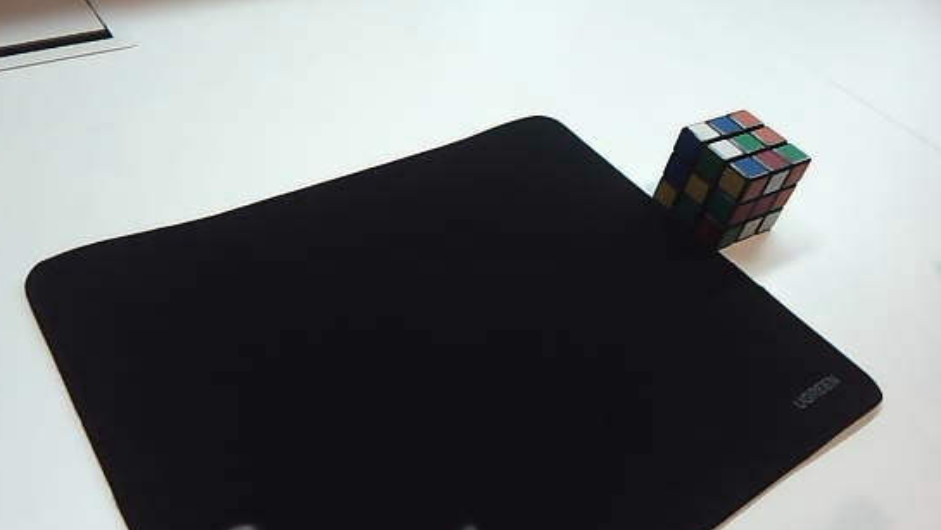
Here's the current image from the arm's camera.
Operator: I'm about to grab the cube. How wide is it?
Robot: 8.4 centimetres.
